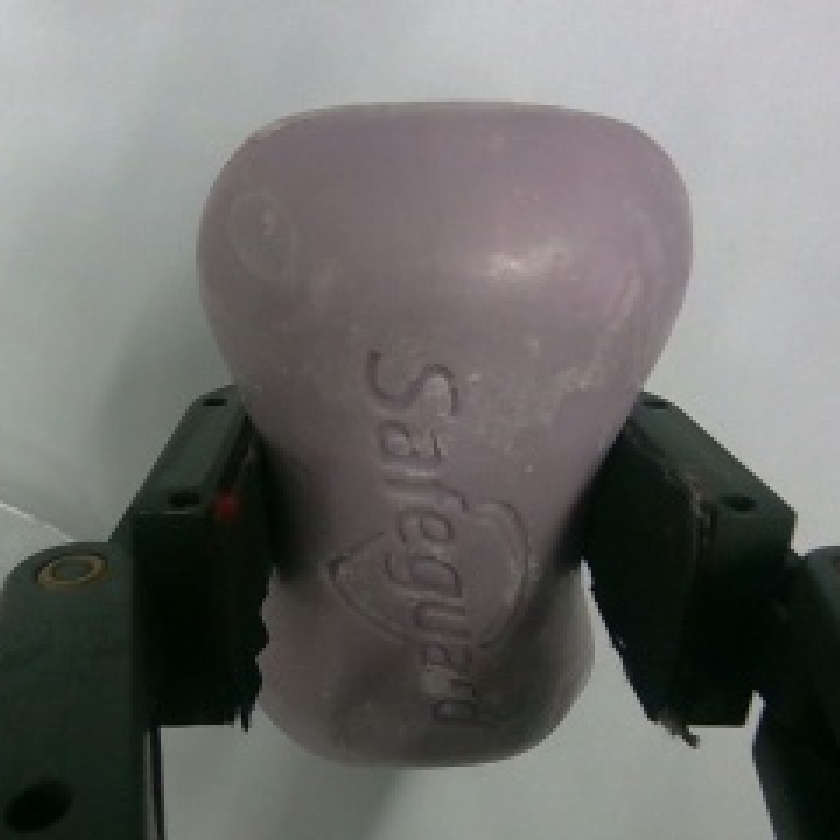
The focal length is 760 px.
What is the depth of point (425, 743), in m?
0.085
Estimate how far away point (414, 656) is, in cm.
8.0
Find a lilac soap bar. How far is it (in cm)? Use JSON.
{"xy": [446, 243], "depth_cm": 6.4}
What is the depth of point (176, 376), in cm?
13.8
